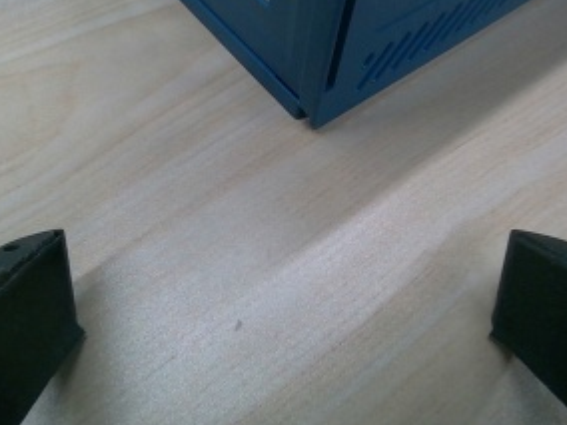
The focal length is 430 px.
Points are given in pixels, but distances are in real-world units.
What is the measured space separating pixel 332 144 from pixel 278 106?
21 mm

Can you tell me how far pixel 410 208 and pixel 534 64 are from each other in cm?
7.2

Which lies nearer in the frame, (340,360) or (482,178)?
(340,360)

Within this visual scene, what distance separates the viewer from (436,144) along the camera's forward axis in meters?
0.132

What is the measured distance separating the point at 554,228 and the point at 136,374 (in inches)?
4.44

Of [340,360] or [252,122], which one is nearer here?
[340,360]

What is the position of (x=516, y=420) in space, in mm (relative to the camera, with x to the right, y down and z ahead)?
(50, 45, 99)

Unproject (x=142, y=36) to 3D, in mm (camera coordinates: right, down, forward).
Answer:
(-48, -59, 143)

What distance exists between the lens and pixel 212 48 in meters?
0.143

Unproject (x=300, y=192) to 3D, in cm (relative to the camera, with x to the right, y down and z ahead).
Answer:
(0.4, -0.5, 12.0)

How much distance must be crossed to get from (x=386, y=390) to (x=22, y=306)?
0.252ft

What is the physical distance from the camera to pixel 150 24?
0.146 metres

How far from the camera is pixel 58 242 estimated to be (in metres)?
0.078

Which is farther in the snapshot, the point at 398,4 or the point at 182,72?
the point at 182,72

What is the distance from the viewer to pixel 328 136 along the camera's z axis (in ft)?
0.426

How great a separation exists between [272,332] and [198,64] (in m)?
0.088

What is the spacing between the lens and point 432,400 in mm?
99

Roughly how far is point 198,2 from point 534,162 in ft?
0.377

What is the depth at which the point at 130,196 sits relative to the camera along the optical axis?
4.54 inches

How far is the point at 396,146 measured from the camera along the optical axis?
0.427 ft

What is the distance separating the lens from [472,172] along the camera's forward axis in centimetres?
12.8
